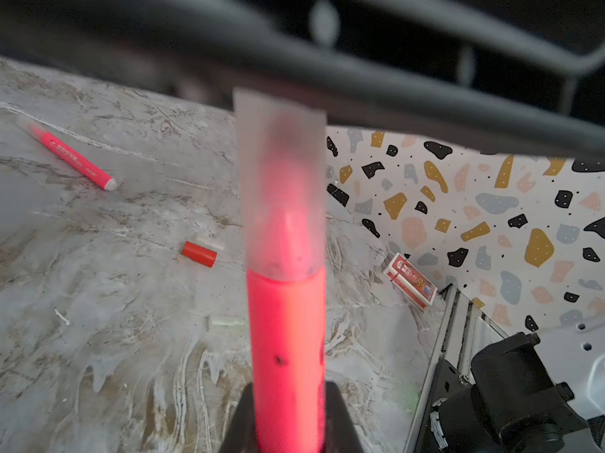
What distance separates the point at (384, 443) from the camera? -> 35.2 centimetres
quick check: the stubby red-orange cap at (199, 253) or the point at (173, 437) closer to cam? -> the point at (173, 437)
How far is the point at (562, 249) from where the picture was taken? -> 55.8 centimetres
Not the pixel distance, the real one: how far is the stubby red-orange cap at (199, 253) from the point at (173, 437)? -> 17.3 centimetres
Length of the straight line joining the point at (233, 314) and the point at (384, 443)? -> 20.3 centimetres
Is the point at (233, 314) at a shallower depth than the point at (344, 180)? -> yes
